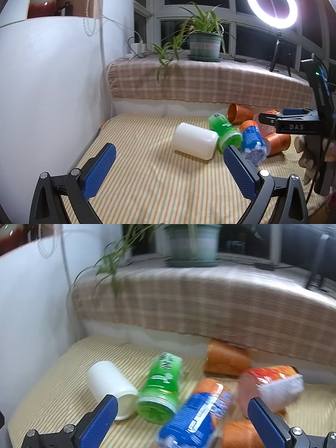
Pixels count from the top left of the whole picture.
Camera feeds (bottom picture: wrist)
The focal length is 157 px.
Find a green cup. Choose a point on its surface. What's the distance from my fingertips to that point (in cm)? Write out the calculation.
Where the fingertips would meet: at (183, 393), depth ~ 12.9 cm
Green cup: at (161, 390), depth ~ 22.7 cm
Forward = object depth - fingertip depth = 22.7 - 12.9 = 9.8 cm
Right of the fingertips ~ -3.2 cm
Down from the fingertips ~ 2.3 cm
Straight-line distance = sqrt(forward**2 + right**2 + down**2) = sqrt(9.8**2 + (-3.2)**2 + 2.3**2) = 10.6 cm
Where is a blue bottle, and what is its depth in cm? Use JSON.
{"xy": [195, 428], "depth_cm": 17.6}
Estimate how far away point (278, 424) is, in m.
0.069
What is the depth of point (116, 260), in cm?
27.4
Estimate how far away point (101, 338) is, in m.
0.473
